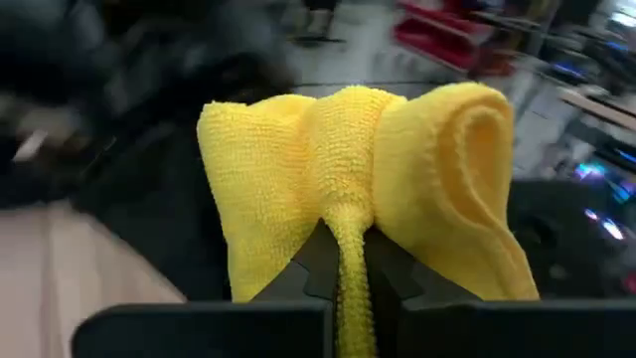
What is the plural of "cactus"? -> The plural of "cactus" is "cacti" or "cactuses".
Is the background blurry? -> Yes, the background is blurry.
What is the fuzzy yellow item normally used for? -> wiping and cleaning
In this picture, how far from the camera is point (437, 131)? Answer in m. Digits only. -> 0.086
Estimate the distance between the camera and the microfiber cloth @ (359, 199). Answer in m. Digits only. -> 0.094
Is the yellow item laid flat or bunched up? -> bunched up
